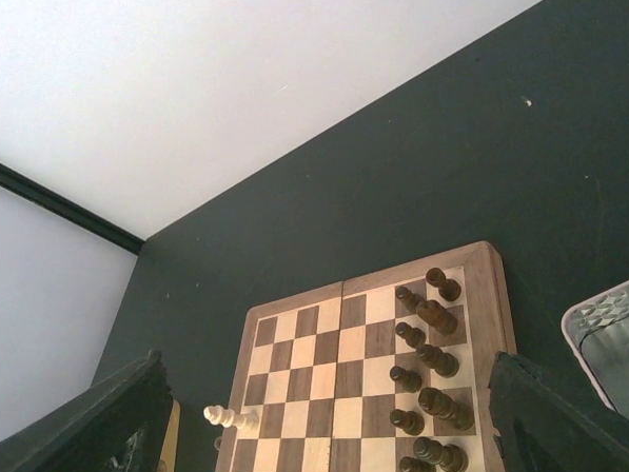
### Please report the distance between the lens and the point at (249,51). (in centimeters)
Relative to the camera, the point at (249,51) sits at a depth of 56.9 cm.

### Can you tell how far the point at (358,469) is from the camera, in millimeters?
In camera coordinates, the point at (358,469) has a depth of 300 mm.

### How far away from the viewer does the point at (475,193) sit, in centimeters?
In camera coordinates, the point at (475,193) has a depth of 38.7 cm.

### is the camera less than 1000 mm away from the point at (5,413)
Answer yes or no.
yes

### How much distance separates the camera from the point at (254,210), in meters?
The range from the camera to the point at (254,210) is 0.659 m.

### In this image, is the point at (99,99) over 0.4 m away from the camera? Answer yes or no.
yes

